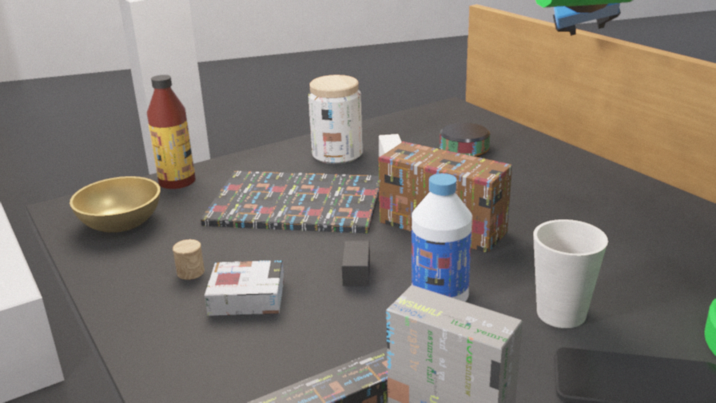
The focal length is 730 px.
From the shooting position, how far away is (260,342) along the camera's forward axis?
2.639 feet

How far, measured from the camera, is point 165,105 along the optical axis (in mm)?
1107

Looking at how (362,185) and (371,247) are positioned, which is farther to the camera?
(362,185)

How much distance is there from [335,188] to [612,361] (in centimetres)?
51.0

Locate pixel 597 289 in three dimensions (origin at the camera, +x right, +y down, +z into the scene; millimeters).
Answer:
(287, 105, 877)

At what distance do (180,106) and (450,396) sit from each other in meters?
0.740

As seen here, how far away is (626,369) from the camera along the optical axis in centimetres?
73.4

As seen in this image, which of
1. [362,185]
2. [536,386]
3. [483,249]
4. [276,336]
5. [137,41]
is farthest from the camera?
[137,41]

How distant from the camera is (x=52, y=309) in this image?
1.968m

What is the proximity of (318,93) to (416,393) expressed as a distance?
71.3 centimetres

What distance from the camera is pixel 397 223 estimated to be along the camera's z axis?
1.023 metres

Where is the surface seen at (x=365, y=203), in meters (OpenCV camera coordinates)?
(0.011, 0.003, 1.072)

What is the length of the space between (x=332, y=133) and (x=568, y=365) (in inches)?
23.29

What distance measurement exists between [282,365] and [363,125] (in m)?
0.696

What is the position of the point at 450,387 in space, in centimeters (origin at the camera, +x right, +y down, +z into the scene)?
(6.7, 13.4, 52.8)

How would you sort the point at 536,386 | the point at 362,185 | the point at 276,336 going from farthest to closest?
the point at 362,185, the point at 276,336, the point at 536,386

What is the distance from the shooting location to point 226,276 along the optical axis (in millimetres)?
874

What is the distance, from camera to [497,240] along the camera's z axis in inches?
38.47

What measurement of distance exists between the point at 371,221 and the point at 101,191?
0.406m

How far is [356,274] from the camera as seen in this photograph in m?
0.889

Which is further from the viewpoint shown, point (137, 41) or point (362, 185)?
point (137, 41)

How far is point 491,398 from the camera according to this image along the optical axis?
0.510 metres

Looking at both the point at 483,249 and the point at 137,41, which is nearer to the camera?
the point at 483,249
